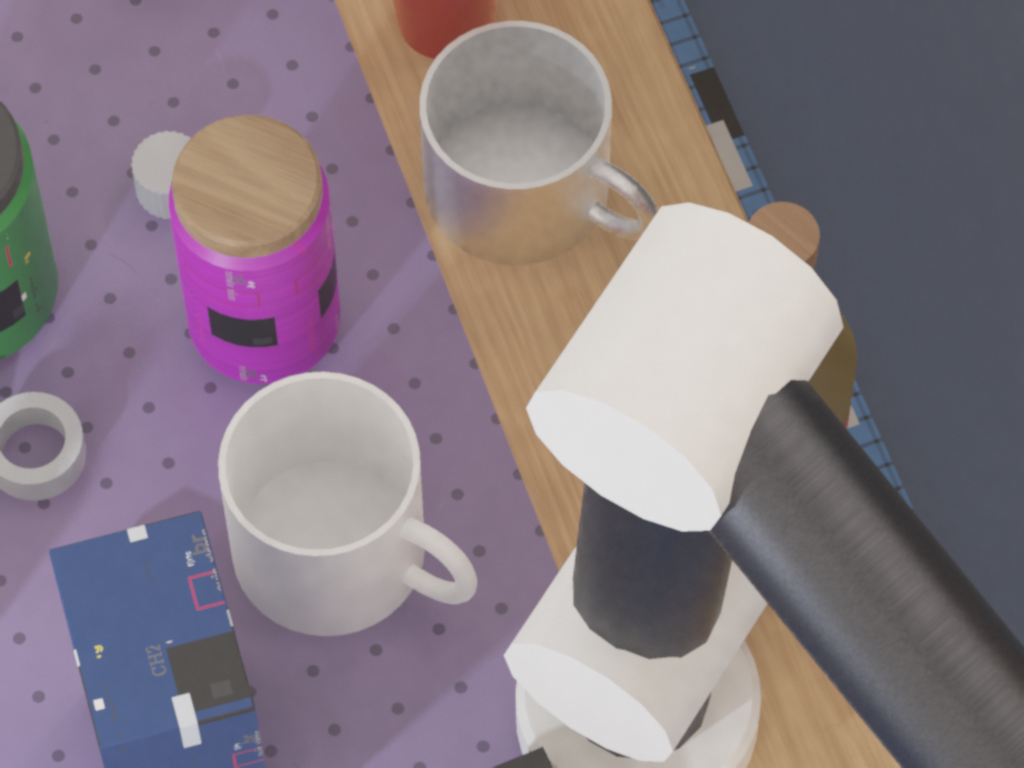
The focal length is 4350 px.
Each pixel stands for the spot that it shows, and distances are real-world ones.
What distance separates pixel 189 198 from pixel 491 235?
0.606ft

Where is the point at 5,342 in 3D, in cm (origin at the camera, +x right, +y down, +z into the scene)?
(-24.2, -2.0, 207.7)

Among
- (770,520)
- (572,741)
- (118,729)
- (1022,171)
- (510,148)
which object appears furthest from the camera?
(1022,171)

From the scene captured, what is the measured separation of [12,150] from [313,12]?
24.6 centimetres

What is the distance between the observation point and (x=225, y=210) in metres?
1.965

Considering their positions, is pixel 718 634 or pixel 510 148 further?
pixel 510 148

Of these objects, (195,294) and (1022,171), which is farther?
(1022,171)

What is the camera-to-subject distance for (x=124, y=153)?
2.143m

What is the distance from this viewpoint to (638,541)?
1740mm

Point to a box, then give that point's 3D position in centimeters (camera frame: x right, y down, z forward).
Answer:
(158, 648), at (-15.0, 11.2, 184.8)

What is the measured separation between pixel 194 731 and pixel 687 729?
24.3 centimetres

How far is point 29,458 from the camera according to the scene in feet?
6.801

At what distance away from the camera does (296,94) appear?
215.7 centimetres

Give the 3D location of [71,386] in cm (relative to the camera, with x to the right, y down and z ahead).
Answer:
(-21.1, 0.1, 208.9)

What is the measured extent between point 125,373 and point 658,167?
0.281m

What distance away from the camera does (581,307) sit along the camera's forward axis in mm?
2107

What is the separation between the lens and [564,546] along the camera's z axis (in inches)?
80.83

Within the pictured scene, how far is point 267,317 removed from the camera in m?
2.019
